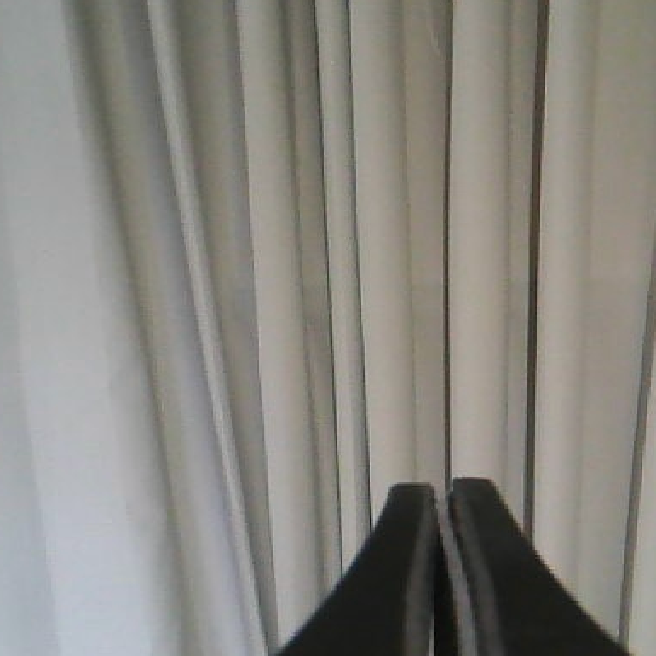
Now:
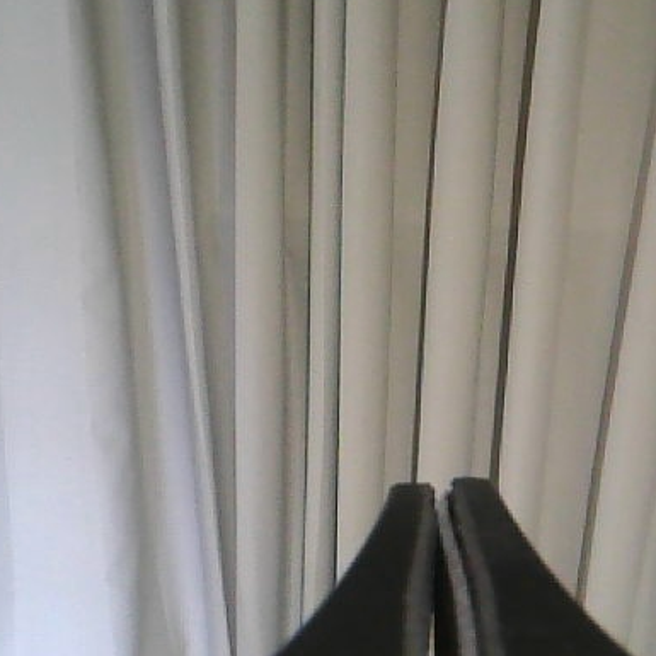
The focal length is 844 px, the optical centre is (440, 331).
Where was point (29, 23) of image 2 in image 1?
[36, 122]
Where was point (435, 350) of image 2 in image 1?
[462, 405]
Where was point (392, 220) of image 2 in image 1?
[410, 281]
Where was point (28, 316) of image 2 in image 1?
[58, 407]
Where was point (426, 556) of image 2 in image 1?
on the gripper
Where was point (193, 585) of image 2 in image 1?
[240, 650]
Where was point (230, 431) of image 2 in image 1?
[265, 498]
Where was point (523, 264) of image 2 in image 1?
[545, 316]
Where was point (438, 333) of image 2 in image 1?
[465, 389]
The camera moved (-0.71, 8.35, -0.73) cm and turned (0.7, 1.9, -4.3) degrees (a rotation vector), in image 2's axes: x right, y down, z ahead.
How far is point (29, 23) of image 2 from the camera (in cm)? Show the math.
Match in image 1: (36, 122)
Lens distortion: small
With the camera's turn undone = (36, 122) rotated by (-0.7, -1.9, 4.3) degrees = (19, 98)
Shift in y = 98 - 23 = 75 px
Pixels from centre = 98 - 331 = -233 px
Depth = (focal length × move down - pixels from centre × move ahead) / shift = (844 × 8.35 - (-233) × (-0.73)) / 75 = (7047.4 - 170.09) / 75 = 6877.31 / 75 = 91.7 cm
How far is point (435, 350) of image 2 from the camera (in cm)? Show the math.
Match in image 1: (462, 405)
Lens distortion: small
With the camera's turn undone = (462, 405) rotated by (-0.7, -1.9, 4.3) degrees = (428, 416)
Shift in y = 416 - 350 = 66 px
Pixels from centre = 416 - 331 = 85 px
Depth = (focal length × move down - pixels from centre × move ahead) / shift = (844 × 8.35 - 85 × (-0.73)) / 66 = (7047.4 - (-62.05)) / 66 = 7109.45 / 66 = 107.7 cm
